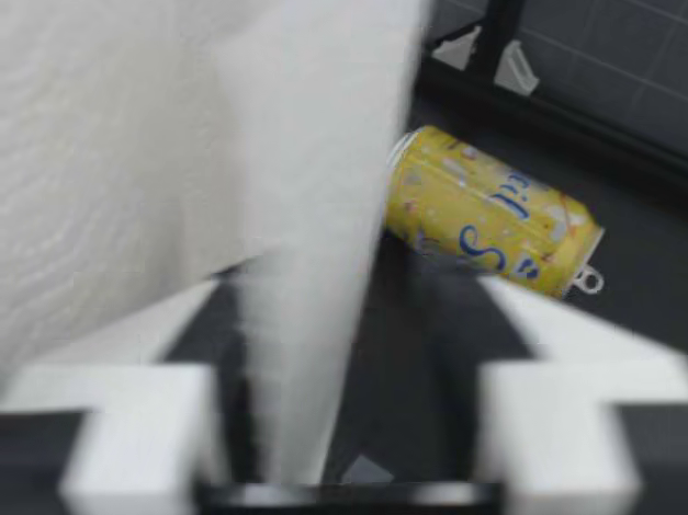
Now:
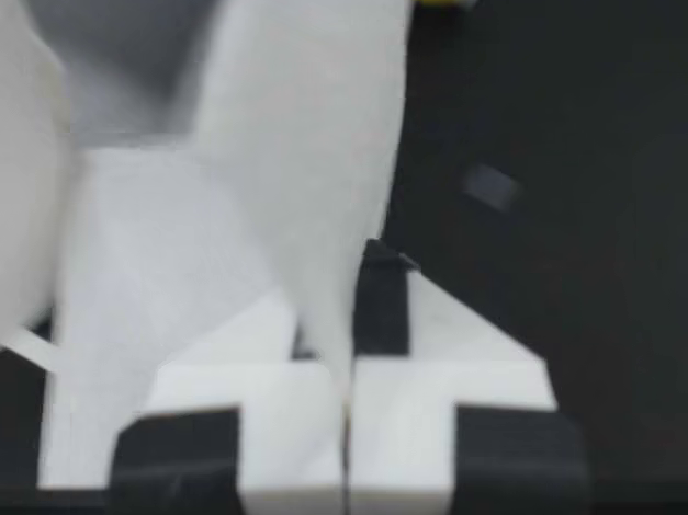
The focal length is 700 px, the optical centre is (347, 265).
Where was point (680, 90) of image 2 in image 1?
out of view
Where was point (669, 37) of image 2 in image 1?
out of view
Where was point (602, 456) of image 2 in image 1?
out of view
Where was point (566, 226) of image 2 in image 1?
out of view
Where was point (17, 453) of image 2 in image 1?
out of view
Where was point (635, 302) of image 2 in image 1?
out of view
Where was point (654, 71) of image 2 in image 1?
out of view
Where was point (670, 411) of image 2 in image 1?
out of view
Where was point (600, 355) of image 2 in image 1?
out of view
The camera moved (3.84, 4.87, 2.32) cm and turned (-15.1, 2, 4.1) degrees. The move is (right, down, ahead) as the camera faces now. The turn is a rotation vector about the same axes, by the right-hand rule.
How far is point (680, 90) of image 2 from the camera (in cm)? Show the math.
In image 1: out of view, so can't triangulate
Depth ≈ 36.9 cm
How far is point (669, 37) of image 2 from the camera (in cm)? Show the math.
In image 1: out of view, so can't triangulate
Depth ≈ 38.7 cm
